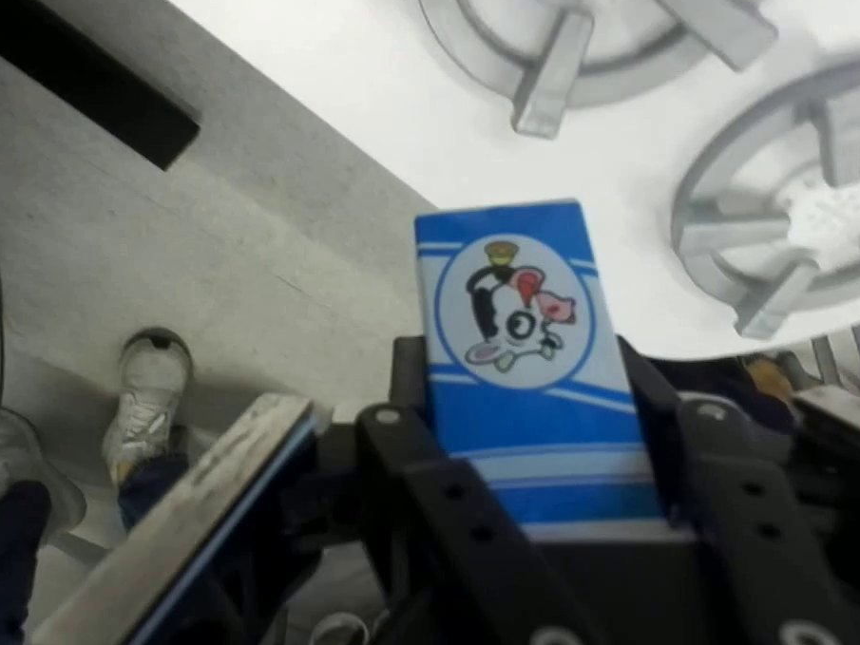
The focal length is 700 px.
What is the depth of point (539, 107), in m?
0.266
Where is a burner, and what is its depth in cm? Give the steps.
Position in the image: (567, 33)
Endpoints: (448, 51), (763, 51)
Size in pixels = 763 - 448 = 315 px
True size ≈ 11.4 cm
Depth = focal length · true size / size in pixels = 700 · 11.4 / 315 = 25.3 cm
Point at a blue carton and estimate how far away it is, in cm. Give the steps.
Position in the image: (533, 408)
Endpoints: (429, 394), (618, 349)
Size in pixels = √((618 - 429)² + (394 - 349)²) = 194 px
True size ≈ 3.9 cm
Depth = focal length · true size / size in pixels = 700 · 3.9 / 194 = 14.1 cm
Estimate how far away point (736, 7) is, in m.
0.243
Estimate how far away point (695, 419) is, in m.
0.124
